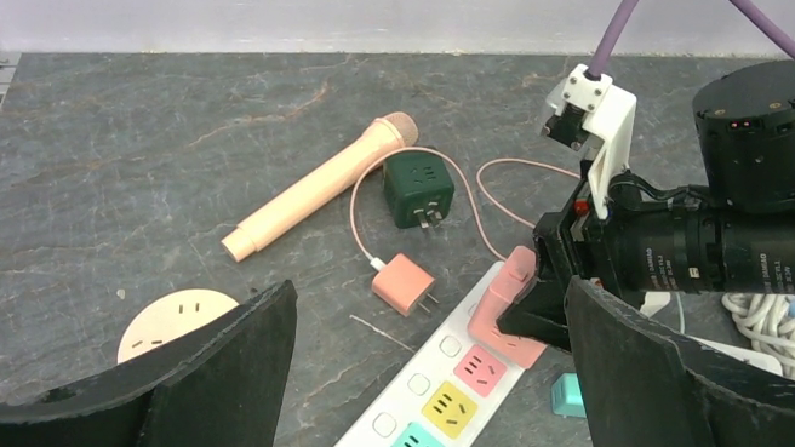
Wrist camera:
Which way is the pink microphone @ (318, 185) from the fingertips, left or right, and how far? [inches] Reply in plain English.
Answer:
Something like 4.6 inches left.
If I'm looking through this camera, how far away is the pink microphone @ (318, 185)? [inches] Reply in plain English.
Answer:
I'd estimate 20.2 inches.
the dark green charger @ (418, 189) less than 8 inches from the end effector fingertips
Return a boolean.
Answer:
false
